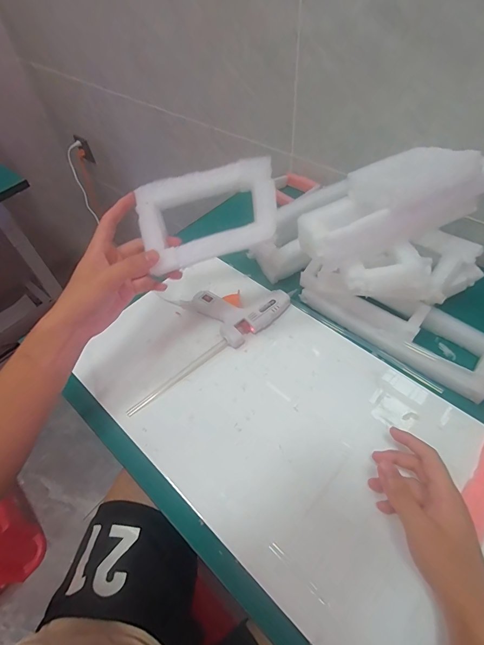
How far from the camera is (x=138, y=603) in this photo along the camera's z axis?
478mm

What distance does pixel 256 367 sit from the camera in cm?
48.1

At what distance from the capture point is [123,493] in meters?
0.569

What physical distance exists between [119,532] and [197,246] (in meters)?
0.446

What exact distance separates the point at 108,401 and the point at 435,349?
0.465 m

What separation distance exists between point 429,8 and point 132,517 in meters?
0.820

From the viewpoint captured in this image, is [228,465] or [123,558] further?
[123,558]

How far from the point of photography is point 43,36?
114.3 centimetres

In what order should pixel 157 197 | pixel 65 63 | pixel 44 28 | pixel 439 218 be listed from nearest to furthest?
pixel 157 197 → pixel 439 218 → pixel 44 28 → pixel 65 63

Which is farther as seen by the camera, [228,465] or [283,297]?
[283,297]

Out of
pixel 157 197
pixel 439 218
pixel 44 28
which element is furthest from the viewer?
pixel 44 28

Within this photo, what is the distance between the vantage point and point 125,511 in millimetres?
543

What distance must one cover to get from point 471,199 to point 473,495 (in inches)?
13.19

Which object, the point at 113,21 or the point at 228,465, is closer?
the point at 228,465

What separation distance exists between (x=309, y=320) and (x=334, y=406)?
5.55 inches

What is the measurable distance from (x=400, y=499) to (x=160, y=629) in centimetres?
40.4

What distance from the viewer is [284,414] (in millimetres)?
439

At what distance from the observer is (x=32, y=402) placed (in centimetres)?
36.6

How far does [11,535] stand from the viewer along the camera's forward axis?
95.7 centimetres

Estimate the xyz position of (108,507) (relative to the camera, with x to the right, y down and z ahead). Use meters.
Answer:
(-0.217, 0.301, 0.560)

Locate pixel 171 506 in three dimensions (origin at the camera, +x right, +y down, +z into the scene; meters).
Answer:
(-0.095, 0.248, 0.464)

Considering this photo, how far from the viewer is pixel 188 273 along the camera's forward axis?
0.587m

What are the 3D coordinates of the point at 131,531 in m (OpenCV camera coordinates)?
(-0.166, 0.315, 0.519)
